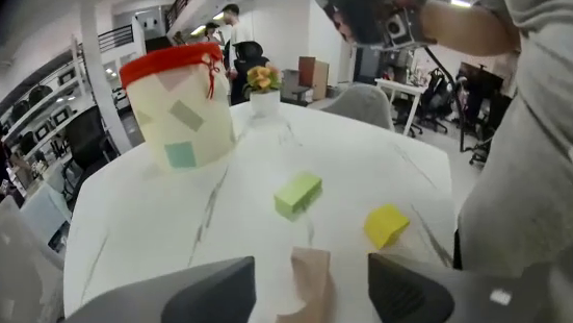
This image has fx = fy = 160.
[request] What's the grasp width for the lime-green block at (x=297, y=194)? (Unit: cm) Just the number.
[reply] 3.8
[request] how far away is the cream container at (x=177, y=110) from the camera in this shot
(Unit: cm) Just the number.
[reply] 17.2
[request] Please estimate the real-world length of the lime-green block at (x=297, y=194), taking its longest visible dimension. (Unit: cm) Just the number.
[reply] 6.8
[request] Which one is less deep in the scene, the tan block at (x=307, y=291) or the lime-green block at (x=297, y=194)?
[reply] tan block
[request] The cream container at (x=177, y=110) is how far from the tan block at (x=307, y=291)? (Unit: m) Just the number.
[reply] 0.274
